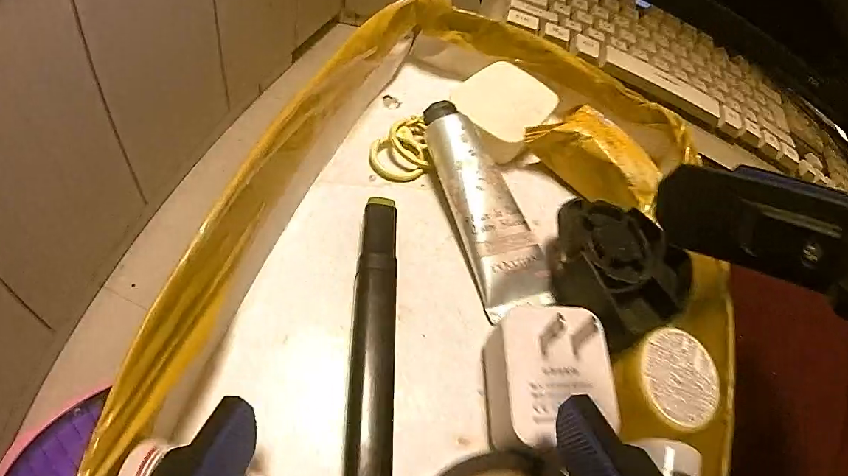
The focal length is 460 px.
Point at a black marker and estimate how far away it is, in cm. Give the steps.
Position in the image: (372, 385)
Edges: (346, 399), (394, 400)
Apparent size = √((394 − 346)² + (400 − 399)²) = 48 px
Actual size ≈ 1.5 cm
Depth = focal length × actual size / apparent size = 460 × 1.5 / 48 = 14.4 cm
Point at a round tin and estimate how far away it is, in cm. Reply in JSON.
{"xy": [678, 378], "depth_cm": 13.7}
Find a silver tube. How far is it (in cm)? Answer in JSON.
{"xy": [487, 208], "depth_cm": 18.6}
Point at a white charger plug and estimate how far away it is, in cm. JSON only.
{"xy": [546, 378], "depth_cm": 13.8}
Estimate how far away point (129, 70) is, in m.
0.720
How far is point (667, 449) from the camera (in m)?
0.122
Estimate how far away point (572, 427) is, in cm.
10.3
